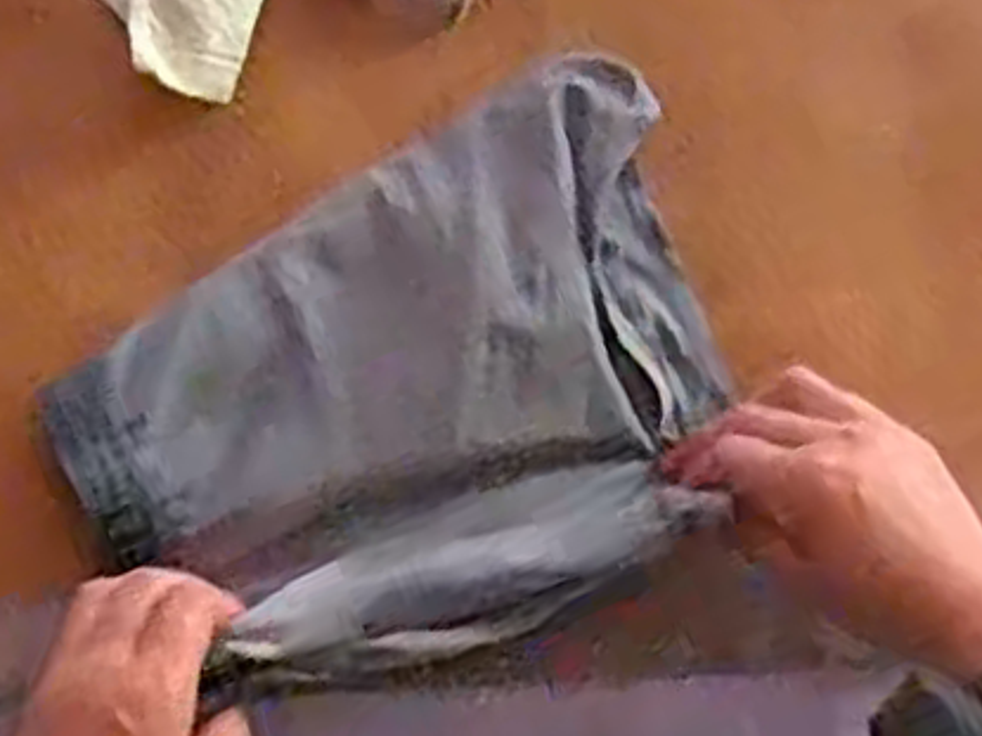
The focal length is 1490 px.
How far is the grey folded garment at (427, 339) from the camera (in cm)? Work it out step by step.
Edge pixels: (55, 469), (656, 101)
Physical span ~ 29.1 cm
Apparent span = sqrt((656 - 55)**2 + (469 - 101)**2) = 705 px
Distance from the camera = focal length * physical span / apparent span = 1490 * 29.1 / 705 = 61.5 cm
